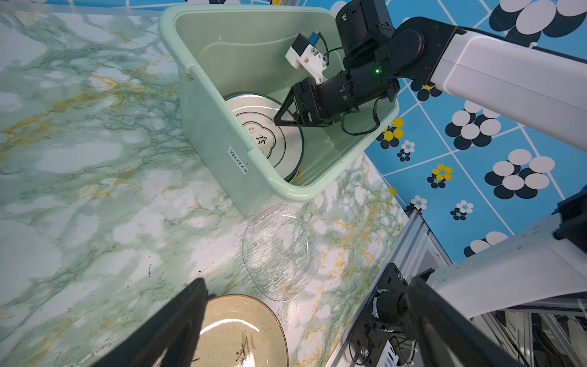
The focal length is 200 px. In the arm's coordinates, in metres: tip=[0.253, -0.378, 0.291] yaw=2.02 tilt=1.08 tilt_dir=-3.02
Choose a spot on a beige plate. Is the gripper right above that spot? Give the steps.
Beige plate: pixel (241, 335)
Spot straight below the gripper: (207, 295)
Offset right in the image ≈ 0.056 m
Offset up in the image ≈ -0.048 m
Image right, in the arm's axes = (cos(yaw), sin(yaw)) = (cos(2.02), sin(2.02)) = (-0.434, 0.901)
Image up, in the arm's axes = (-sin(yaw), cos(yaw)) = (-0.901, -0.434)
Move = offset right · image right + offset up · image up = 0.056 · (-0.434, 0.901) + (-0.048) · (-0.901, -0.434) = (0.019, 0.071) m
New position = tip + move = (0.253, -0.378) + (0.019, 0.071) = (0.272, -0.307) m
Distance to move = √(0.019² + 0.071²) = 0.073 m
Lined up (within 0.02 m)? 0.073 ≥ 0.02, so no
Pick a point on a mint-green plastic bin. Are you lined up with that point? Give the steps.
Mint-green plastic bin: pixel (227, 43)
Spot straight below the gripper: (207, 295)
Offset right in the image ≈ -0.060 m (measured parallel to the ground, though from here the point appears right of the landing spot)
Offset up in the image ≈ 0.301 m
Image right, in the arm's axes = (cos(yaw), sin(yaw)) = (cos(2.02), sin(2.02)) = (-0.434, 0.901)
Image up, in the arm's axes = (-sin(yaw), cos(yaw)) = (-0.901, -0.434)
Move = offset right · image right + offset up · image up = -0.060 · (-0.434, 0.901) + 0.301 · (-0.901, -0.434) = (-0.245, -0.185) m
New position = tip + move = (0.253, -0.378) + (-0.245, -0.185) = (0.008, -0.563) m
Distance to move = √((-0.245)² + (-0.185)²) = 0.307 m
Lined up (within 0.02 m)? 0.307 ≥ 0.02, so no
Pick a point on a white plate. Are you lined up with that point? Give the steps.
White plate: pixel (278, 140)
Spot straight below the gripper: (207, 295)
Offset right in the image ≈ 0.072 m
Offset up in the image ≈ 0.252 m
Image right, in the arm's axes = (cos(yaw), sin(yaw)) = (cos(2.02), sin(2.02)) = (-0.434, 0.901)
Image up, in the arm's axes = (-sin(yaw), cos(yaw)) = (-0.901, -0.434)
Move = offset right · image right + offset up · image up = 0.072 · (-0.434, 0.901) + 0.252 · (-0.901, -0.434) = (-0.258, -0.044) m
New position = tip + move = (0.253, -0.378) + (-0.258, -0.044) = (-0.005, -0.422) m
Distance to move = √((-0.258)² + (-0.044)²) = 0.262 m
Lined up (within 0.02 m)? 0.262 ≥ 0.02, so no
